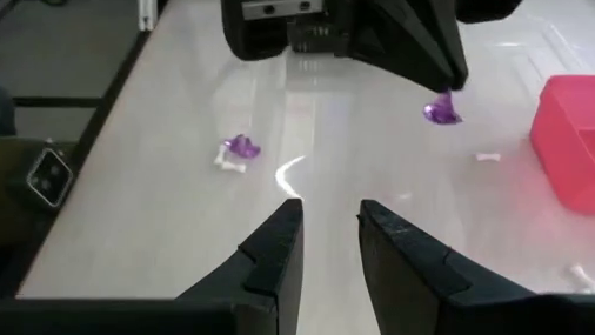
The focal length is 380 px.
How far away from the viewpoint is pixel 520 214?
0.347 metres

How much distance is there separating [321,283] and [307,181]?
105mm

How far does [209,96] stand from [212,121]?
0.149 ft

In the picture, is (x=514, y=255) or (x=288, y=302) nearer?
(x=288, y=302)

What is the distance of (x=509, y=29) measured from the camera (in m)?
0.547

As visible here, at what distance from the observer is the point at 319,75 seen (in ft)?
1.614

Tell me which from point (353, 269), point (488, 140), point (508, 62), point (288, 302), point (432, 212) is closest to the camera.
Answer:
point (288, 302)

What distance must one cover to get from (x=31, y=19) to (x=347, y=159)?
9.075 feet

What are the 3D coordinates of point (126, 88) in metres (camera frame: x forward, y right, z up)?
(0.490, -0.218, 0.101)

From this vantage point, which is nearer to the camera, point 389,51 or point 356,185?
point 389,51

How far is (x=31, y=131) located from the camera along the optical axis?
170.7cm

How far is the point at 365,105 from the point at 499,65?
0.199 metres

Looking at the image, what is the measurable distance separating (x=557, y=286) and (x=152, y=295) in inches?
12.81

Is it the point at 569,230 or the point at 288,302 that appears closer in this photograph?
the point at 288,302

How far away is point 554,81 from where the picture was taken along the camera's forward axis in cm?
36.9

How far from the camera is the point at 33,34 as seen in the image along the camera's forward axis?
225.0 centimetres

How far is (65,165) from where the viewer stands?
1.242ft

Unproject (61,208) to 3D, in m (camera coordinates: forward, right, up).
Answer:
(0.371, -0.226, -0.039)

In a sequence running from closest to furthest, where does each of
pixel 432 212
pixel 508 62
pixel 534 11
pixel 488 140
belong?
pixel 432 212 → pixel 488 140 → pixel 508 62 → pixel 534 11

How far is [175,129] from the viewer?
0.435 meters

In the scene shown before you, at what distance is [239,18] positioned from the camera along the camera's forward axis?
204 mm

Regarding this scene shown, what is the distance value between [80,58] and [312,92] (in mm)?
2052

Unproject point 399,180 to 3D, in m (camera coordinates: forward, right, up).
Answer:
(0.377, 0.100, -0.013)
